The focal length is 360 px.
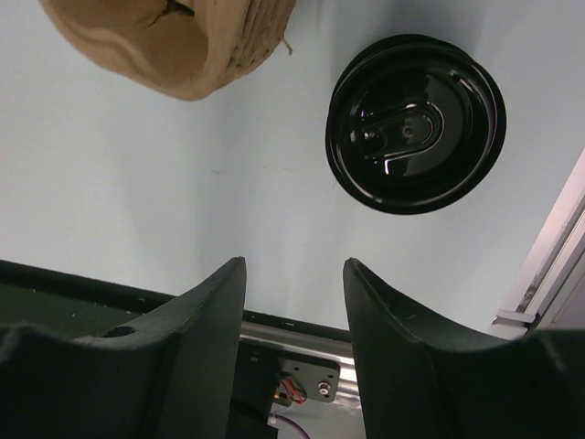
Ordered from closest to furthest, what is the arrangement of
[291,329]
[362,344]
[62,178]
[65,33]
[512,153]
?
[362,344] < [65,33] < [512,153] < [62,178] < [291,329]

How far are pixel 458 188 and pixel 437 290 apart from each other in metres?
0.165

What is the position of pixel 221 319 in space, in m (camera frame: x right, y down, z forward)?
(-0.021, 0.027, 0.100)

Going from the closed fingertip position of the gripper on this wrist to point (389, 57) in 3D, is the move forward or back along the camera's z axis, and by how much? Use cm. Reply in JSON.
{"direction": "forward", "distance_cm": 2.0}

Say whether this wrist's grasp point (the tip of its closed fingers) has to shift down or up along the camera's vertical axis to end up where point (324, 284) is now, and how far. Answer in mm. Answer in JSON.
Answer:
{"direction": "down", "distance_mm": 45}

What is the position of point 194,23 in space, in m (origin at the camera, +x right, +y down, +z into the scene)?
(-0.053, -0.102, 0.182)

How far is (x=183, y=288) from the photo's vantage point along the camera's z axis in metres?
0.398

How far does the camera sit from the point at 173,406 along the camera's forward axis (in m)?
0.065

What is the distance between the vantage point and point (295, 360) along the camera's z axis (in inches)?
16.47

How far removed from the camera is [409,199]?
20.6 centimetres

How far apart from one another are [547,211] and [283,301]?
24.8 cm

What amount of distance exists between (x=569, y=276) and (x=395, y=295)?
30.9 cm

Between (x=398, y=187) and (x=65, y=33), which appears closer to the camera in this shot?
(x=65, y=33)

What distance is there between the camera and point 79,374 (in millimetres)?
42

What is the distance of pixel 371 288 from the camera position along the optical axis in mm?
104

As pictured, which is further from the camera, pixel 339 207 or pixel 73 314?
pixel 73 314

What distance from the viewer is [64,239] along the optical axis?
1.297 ft

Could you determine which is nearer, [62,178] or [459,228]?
[459,228]

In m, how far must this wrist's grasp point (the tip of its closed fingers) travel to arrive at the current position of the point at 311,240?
0.179

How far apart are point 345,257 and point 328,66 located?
0.541 feet

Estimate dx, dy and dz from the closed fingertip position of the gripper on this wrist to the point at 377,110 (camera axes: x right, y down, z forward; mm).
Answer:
(45, -77, 43)

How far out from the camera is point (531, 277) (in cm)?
32.0

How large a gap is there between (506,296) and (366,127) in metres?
0.239

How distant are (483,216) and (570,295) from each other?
0.135 m

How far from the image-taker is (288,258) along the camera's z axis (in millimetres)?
344

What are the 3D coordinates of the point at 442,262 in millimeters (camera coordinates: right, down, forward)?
(128, 35, 313)

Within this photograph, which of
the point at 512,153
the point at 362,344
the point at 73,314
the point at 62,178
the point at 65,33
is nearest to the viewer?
the point at 362,344
